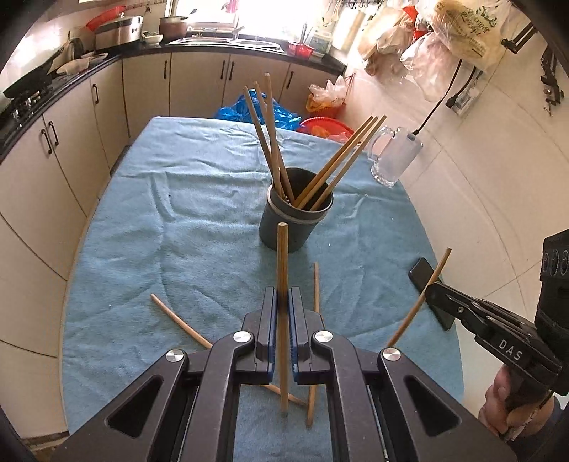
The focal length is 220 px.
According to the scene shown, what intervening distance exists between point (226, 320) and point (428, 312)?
0.370 meters

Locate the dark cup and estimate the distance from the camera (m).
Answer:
(295, 220), 0.262 m

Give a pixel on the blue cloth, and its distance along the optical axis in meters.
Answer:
(185, 227), 0.303 meters

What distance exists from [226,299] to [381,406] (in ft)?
0.792

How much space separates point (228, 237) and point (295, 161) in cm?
25.0

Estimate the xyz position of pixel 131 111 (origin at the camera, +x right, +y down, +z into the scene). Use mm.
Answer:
(-1068, -888, 1072)

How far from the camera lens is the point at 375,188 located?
50.0cm

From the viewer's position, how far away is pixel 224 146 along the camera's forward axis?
430 mm

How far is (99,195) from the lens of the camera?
99.3 centimetres

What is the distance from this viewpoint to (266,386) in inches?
8.46

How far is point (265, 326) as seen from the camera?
8.7 centimetres

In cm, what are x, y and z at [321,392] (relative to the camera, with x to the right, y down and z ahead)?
(5.0, 20.1, 22.7)

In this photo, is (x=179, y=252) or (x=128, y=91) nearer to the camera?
(x=179, y=252)

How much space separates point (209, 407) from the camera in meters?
0.043

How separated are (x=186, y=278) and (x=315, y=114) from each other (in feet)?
3.919

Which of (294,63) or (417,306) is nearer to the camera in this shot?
(417,306)

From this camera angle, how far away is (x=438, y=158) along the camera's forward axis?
1.770 ft

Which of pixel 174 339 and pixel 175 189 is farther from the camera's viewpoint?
pixel 175 189

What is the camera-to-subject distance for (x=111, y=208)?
0.906 ft
